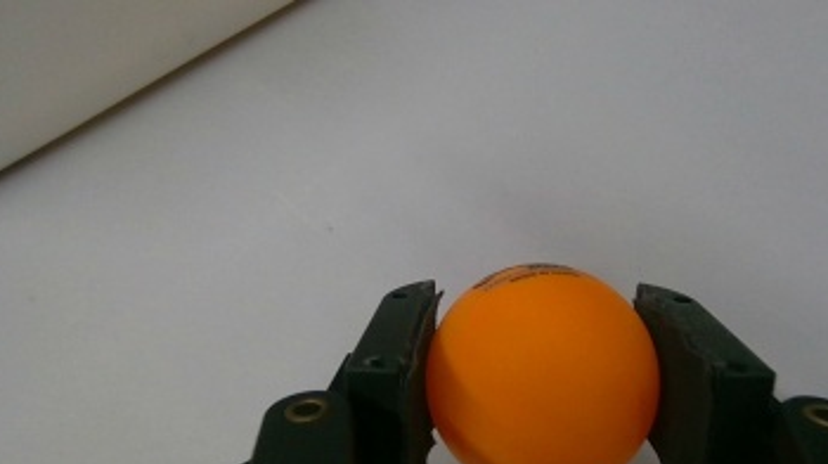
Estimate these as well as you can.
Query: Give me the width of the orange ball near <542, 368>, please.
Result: 3.3 centimetres
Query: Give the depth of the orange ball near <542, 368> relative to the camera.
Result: 6.8 centimetres
